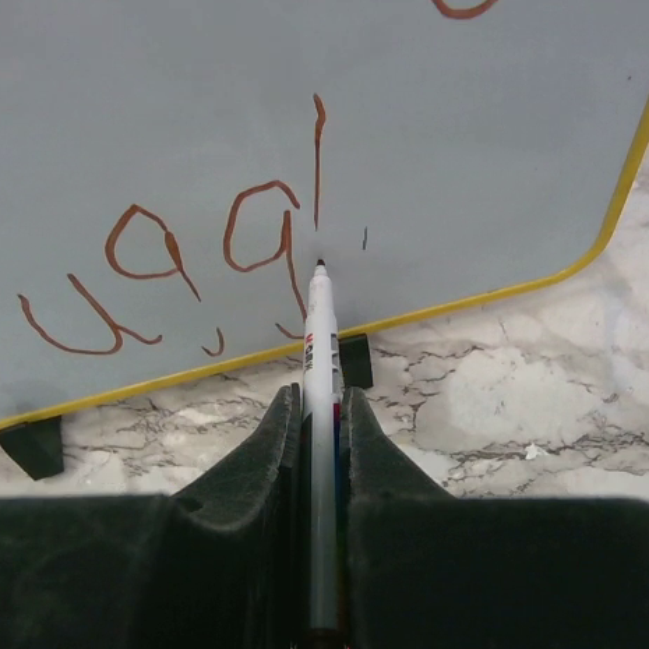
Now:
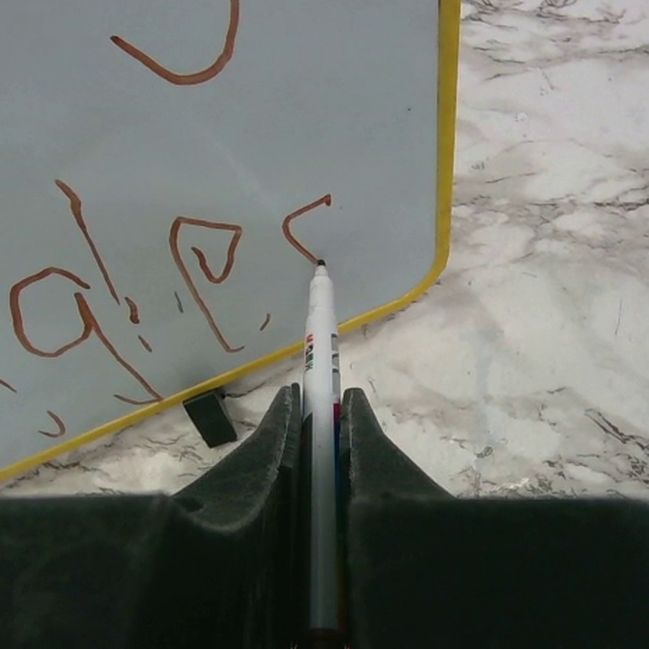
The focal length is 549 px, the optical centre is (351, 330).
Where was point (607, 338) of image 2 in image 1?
out of view
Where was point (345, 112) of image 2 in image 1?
[551, 30]
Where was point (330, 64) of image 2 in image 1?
out of view
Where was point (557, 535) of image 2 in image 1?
on the gripper
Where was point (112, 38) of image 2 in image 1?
out of view
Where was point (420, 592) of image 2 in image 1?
on the gripper
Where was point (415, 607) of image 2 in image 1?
on the gripper
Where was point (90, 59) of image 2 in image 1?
out of view
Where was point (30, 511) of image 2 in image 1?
on the gripper
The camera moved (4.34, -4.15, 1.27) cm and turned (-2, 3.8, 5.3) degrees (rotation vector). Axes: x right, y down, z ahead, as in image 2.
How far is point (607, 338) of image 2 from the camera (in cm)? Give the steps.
In image 1: out of view, so can't triangulate
Depth ≈ 25.3 cm
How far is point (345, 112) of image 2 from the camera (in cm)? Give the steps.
In image 1: (551, 30)
Lens distortion: small
With the camera's turn undone = (551, 30) rotated by (2, -3.8, -5.3) degrees = (485, -5)
Parallax in x = 485 - 345 = 140 px
Pixels from centre = 485 - 351 = 134 px
Depth = (focal length × move right - pixels from centre × move ahead) / parallax = (549 × 4.34 - 134 × 1.27) / 140 = (2382.66 - 170.18) / 140 = 2212.48 / 140 = 15.8 cm
